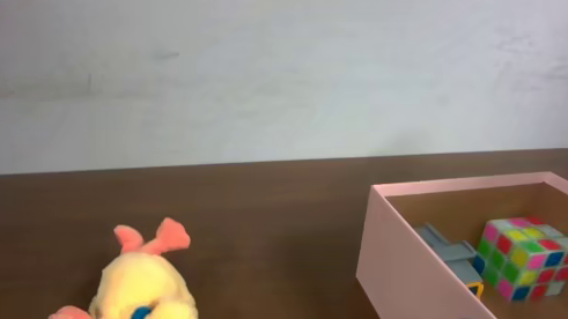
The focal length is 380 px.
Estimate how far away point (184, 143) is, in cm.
59.9
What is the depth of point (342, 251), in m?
0.419
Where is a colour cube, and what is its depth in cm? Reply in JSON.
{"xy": [528, 258], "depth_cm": 32.8}
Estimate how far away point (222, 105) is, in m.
0.580
